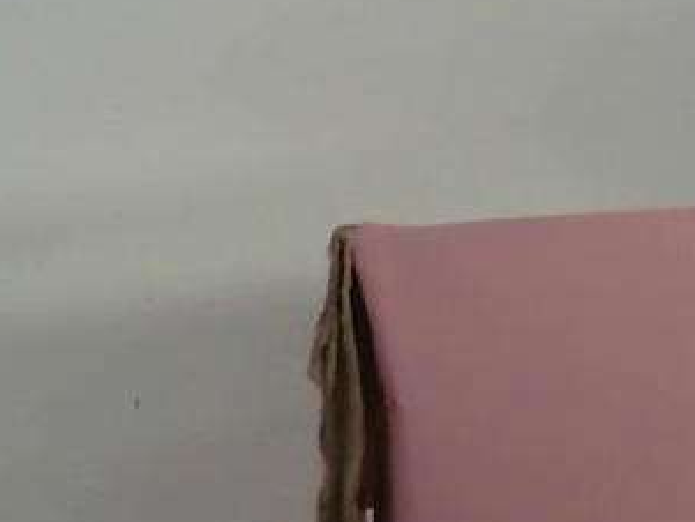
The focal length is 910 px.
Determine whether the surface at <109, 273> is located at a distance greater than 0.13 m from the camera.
yes
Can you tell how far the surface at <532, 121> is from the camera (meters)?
0.34 m.
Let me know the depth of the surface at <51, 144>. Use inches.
Looks like 12 in.
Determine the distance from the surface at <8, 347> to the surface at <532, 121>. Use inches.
They're about 8 in apart.
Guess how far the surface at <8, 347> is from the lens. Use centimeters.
That's 25 cm.
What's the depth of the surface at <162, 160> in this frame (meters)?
Close to 0.30 m.
